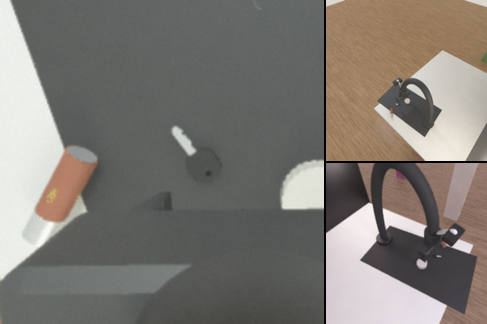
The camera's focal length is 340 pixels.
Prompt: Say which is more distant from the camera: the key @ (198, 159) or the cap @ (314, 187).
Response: The farther one is the key.

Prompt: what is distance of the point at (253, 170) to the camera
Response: Around 8.9 inches.

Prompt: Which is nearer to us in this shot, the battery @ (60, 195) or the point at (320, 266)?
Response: Looks like the point at (320, 266).

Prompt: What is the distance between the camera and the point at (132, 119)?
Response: Somewhere near 9.6 inches.

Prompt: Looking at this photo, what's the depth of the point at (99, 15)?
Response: Roughly 9.2 inches.

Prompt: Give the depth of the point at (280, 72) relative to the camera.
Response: Depth: 8.1 inches.

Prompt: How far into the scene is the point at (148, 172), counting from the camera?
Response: Approximately 9.8 inches.

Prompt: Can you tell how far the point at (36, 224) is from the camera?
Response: It's 10.2 inches away.

